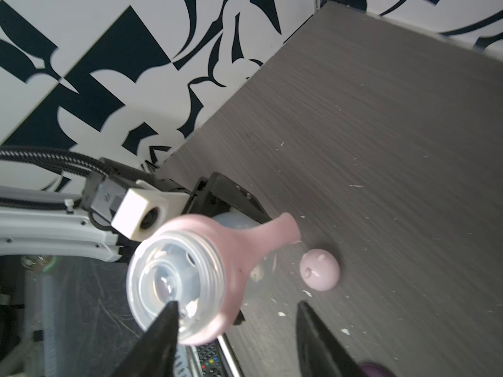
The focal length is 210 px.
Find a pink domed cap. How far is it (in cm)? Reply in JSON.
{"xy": [319, 267], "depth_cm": 34.6}
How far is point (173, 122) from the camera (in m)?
0.671
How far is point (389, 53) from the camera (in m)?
0.487
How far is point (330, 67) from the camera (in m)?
0.540
